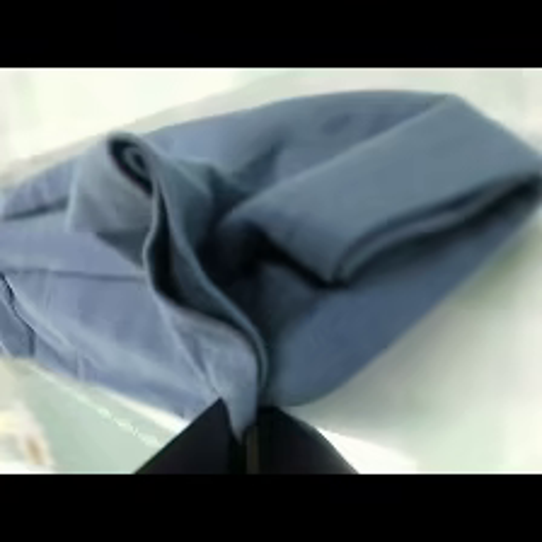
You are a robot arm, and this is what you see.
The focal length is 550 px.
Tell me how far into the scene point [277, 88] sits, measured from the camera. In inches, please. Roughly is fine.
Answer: 8 inches
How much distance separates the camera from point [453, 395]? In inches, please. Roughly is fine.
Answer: 8 inches
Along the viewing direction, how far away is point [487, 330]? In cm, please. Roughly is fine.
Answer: 18 centimetres
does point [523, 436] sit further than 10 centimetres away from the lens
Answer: yes
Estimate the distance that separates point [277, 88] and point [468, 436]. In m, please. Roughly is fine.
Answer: 0.15 metres
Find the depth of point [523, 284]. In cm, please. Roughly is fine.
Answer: 17 centimetres
